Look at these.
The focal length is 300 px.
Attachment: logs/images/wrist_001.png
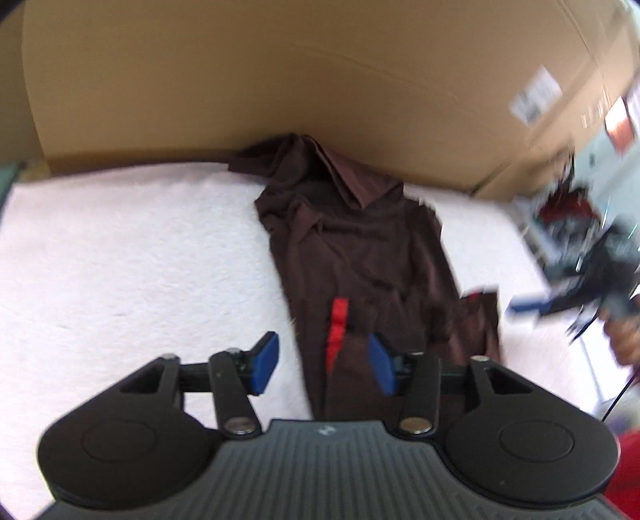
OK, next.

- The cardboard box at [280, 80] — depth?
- Roughly 9.4 inches.
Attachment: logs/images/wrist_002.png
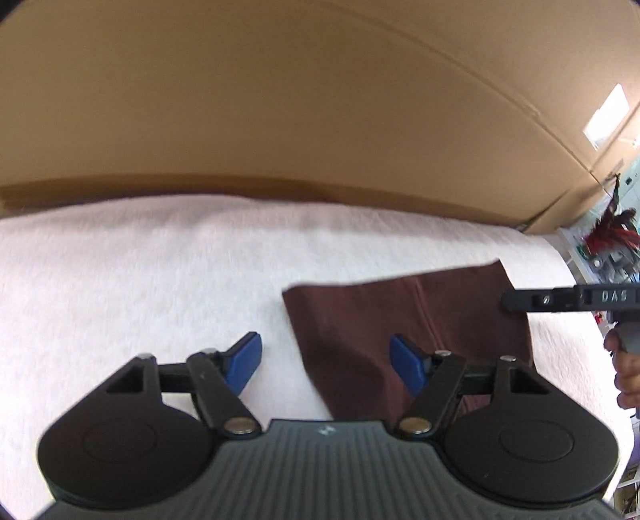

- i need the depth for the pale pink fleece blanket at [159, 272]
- Roughly 6.4 inches.
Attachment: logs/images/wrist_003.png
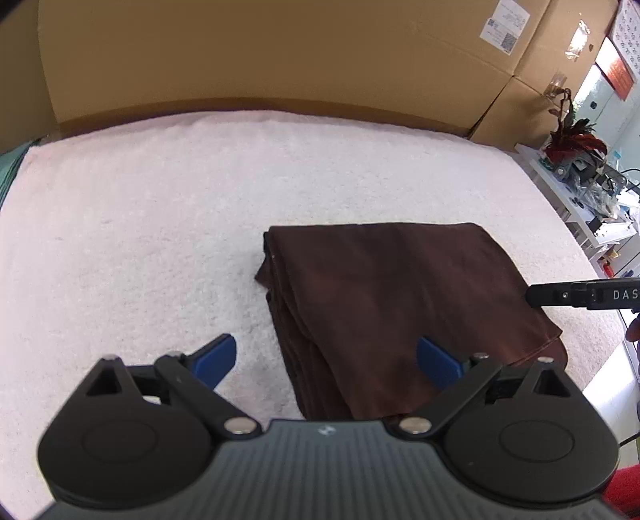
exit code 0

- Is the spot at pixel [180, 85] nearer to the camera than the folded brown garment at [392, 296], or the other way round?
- The folded brown garment at [392, 296].
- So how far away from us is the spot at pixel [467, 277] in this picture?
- Roughly 7.9 inches.
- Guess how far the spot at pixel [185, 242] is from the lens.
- Roughly 7.6 inches.
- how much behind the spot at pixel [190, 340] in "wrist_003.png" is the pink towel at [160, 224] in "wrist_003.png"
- Roughly 1.5 inches.
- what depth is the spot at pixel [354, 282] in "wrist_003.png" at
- Roughly 6.7 inches.
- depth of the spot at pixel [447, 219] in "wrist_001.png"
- Roughly 17.1 inches.
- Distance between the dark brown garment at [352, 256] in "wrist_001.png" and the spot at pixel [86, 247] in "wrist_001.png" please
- Roughly 10.5 inches.
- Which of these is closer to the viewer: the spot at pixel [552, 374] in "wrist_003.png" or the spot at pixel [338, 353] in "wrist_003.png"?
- The spot at pixel [552, 374] in "wrist_003.png".
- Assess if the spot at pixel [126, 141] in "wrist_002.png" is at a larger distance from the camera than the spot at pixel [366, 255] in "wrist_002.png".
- No.
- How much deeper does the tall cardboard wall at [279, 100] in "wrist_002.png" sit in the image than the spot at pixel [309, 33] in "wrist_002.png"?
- Roughly 1.6 inches.
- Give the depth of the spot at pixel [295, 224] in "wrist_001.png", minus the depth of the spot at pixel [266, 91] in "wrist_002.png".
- 4.9 inches.
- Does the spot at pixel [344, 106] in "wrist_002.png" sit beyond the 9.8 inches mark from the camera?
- No.
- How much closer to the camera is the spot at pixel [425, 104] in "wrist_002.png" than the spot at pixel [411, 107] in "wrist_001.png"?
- 4.9 inches.
